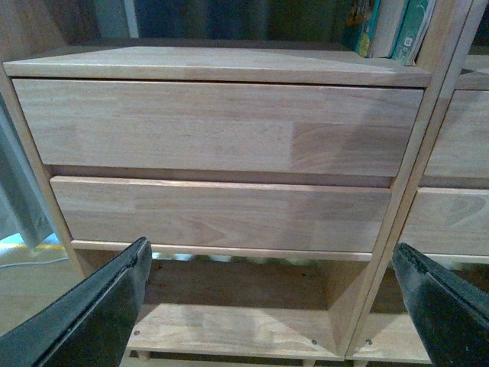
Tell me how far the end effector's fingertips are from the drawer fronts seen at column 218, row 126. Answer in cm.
34 centimeters
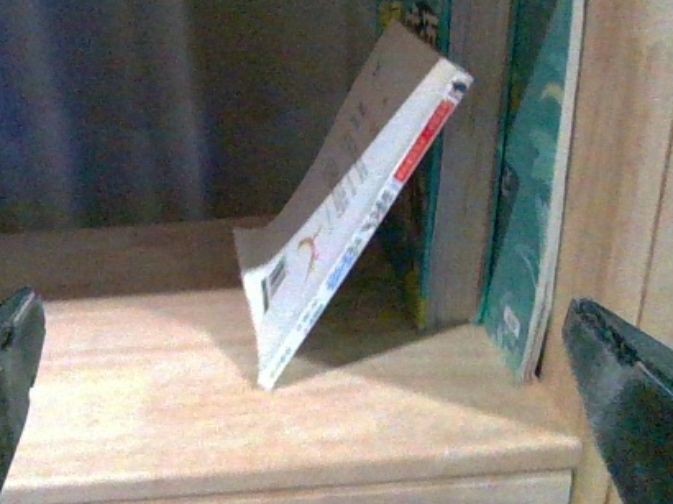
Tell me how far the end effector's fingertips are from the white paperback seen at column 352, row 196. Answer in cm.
28 centimeters
